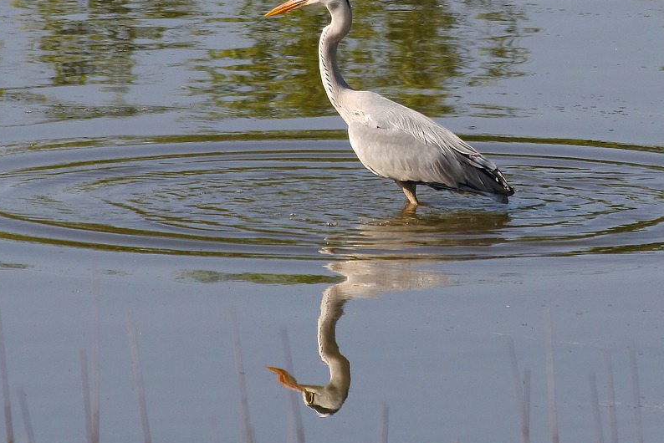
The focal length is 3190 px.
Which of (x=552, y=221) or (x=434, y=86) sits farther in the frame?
(x=434, y=86)

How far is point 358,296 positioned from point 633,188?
481cm

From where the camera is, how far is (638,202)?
21.1 metres

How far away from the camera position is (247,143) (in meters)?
24.4

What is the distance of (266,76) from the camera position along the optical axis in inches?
1108

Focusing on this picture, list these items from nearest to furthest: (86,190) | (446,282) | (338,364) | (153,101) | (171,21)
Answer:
(338,364) < (446,282) < (86,190) < (153,101) < (171,21)

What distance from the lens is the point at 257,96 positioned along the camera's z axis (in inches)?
1060

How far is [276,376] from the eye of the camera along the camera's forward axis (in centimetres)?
1495

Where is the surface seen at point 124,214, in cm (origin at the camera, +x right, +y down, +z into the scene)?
(-134, -5, 2061)

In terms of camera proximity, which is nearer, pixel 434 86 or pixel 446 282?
pixel 446 282

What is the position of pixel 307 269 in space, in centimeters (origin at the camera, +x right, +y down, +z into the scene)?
(-14, 28, 1845)

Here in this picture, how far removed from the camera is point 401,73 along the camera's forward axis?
28212 mm

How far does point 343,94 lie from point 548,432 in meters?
10.2

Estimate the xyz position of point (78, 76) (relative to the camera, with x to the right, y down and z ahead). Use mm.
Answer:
(-2247, -1285, 28240)

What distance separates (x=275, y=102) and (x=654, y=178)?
217 inches

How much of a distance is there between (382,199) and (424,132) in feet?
2.46

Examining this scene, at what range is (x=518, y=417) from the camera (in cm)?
1364

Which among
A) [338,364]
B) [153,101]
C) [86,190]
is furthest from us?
[153,101]

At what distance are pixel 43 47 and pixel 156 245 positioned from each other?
36.3 feet

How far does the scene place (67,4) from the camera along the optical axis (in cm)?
3306

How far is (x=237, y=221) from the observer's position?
2029 centimetres

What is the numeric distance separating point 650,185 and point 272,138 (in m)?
3.93

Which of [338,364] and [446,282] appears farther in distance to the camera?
[446,282]
